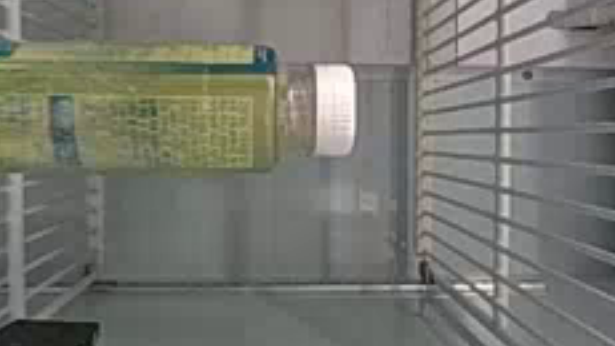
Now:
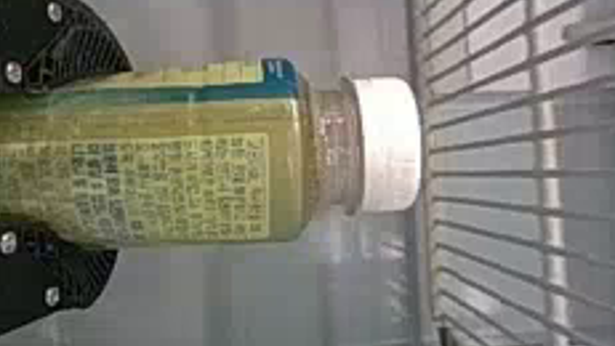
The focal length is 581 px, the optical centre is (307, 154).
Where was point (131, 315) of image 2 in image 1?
[163, 235]
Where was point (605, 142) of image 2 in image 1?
[577, 115]
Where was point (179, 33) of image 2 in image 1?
out of view
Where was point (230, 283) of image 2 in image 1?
[247, 214]
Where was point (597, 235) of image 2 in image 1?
[563, 195]
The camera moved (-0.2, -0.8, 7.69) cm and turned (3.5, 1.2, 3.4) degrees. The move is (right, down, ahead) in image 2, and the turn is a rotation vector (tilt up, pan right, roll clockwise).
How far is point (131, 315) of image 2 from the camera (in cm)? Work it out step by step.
In image 1: (163, 235)
Lens distortion: small
With the camera's turn undone = (163, 235) rotated by (-3.5, -1.2, -3.4) degrees = (155, 281)
Shift in y = 281 - 315 = -34 px
Pixels from centre = 281 - 154 = 127 px
Depth = (focal length * move down - pixels from centre * move ahead) / shift = (581 * (-0.8) - 127 * 7.69) / (-34) = (-464.8 - 976.63) / (-34) = -1441.43 / (-34) = 42.4 cm
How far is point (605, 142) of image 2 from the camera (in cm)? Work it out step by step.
In image 1: (577, 115)
Lens distortion: small
With the camera's turn undone = (577, 115) rotated by (-3.5, -1.2, -3.4) degrees = (560, 135)
Shift in x = 560 - 605 = -45 px
Pixels from centre = 560 - 307 = 253 px
Depth = (focal length * move right - pixels from centre * move ahead) / shift = (581 * (-0.2) - 253 * 7.69) / (-45) = (-116.2 - 1945.57) / (-45) = -2061.77 / (-45) = 45.8 cm
